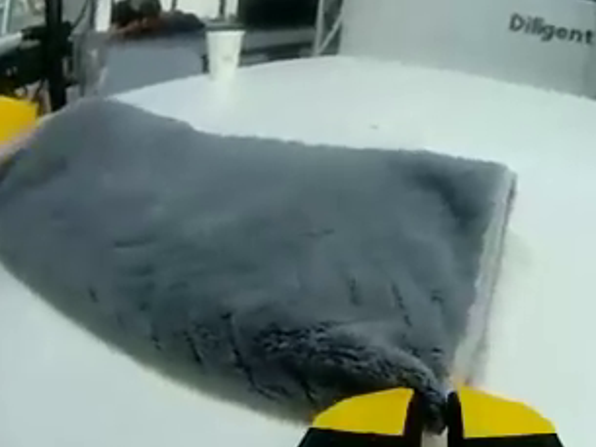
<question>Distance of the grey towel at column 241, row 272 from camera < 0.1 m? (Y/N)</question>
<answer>N</answer>
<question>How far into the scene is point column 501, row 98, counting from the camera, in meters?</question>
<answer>0.599 m</answer>
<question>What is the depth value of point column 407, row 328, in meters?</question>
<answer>0.133 m</answer>
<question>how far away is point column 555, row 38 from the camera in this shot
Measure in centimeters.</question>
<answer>192.1 cm</answer>
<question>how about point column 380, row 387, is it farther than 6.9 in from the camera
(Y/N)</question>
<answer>N</answer>
